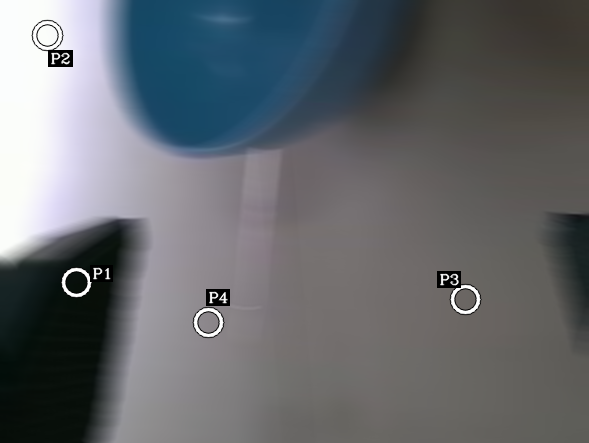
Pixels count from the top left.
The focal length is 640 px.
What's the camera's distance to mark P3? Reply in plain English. As far as I can tell, mark P3 is 0.192 meters from the camera.
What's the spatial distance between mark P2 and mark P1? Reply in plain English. The estimated distance from mark P1 to mark P2 is 0.486 meters.
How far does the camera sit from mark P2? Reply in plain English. Mark P2 is at a depth of 0.503 meters.
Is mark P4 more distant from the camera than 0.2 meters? Yes.
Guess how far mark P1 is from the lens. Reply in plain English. The camera's distance to mark P1 comes out to 0.078 meters.
